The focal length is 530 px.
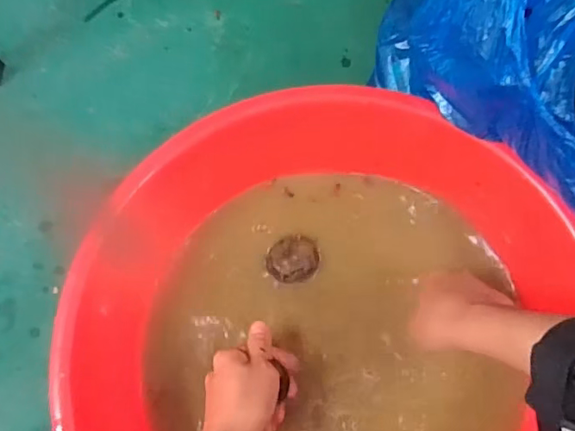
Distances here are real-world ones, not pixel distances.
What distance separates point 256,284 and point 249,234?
4.6cm

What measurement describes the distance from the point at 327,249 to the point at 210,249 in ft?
0.35

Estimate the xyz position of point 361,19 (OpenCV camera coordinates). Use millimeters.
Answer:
(84, -222, 600)

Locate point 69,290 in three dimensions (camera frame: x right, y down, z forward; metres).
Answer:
(-0.157, 0.054, 0.380)

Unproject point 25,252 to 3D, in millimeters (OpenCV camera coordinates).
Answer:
(-264, 37, 532)

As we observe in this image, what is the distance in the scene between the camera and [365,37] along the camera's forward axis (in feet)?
1.94

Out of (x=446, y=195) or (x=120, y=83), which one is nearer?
(x=446, y=195)

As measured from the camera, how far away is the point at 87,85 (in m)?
0.59

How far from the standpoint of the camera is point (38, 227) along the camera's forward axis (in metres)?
0.54

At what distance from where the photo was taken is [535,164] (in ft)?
1.19

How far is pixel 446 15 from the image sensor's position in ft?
1.05

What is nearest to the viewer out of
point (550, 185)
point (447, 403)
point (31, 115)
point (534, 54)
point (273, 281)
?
point (534, 54)

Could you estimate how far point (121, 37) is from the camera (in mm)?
606

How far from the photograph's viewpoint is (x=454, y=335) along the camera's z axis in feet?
1.13

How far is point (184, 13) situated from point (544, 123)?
0.44m

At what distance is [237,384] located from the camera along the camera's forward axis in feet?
1.22

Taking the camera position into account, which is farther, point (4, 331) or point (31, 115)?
point (31, 115)

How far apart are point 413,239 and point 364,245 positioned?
44mm

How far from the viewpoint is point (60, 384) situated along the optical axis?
361mm

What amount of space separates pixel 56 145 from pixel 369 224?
34.3 centimetres

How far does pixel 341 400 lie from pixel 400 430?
0.172ft

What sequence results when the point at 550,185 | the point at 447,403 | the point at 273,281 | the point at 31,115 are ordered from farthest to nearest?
1. the point at 31,115
2. the point at 273,281
3. the point at 447,403
4. the point at 550,185
